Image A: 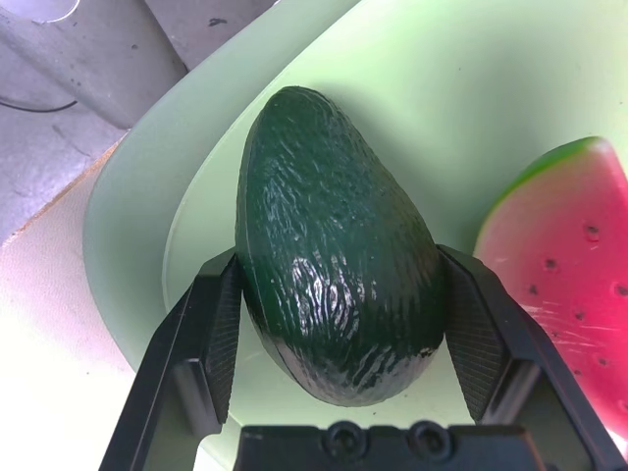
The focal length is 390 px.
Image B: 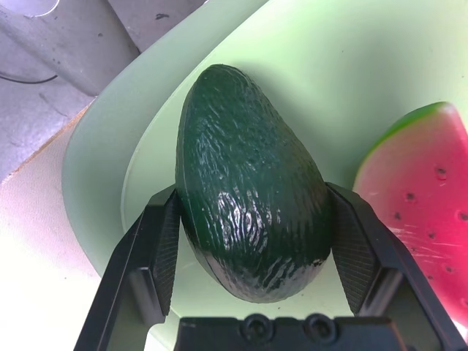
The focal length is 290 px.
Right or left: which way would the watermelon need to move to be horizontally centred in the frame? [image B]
Left.
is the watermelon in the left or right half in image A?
Right.
